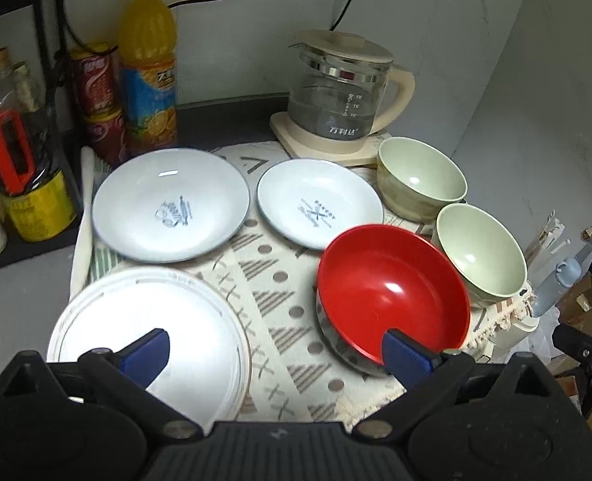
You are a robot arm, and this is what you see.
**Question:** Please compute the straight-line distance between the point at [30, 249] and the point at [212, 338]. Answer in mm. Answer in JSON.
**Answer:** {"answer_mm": 268}

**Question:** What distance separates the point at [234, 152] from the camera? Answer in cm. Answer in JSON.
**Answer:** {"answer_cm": 51.7}

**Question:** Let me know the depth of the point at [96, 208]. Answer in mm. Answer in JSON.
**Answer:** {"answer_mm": 356}

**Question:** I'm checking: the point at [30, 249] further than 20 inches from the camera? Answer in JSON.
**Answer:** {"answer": false}

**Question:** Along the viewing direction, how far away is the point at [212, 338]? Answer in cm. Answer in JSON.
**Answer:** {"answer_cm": 30.9}

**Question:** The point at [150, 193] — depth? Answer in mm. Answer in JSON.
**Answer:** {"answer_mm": 425}

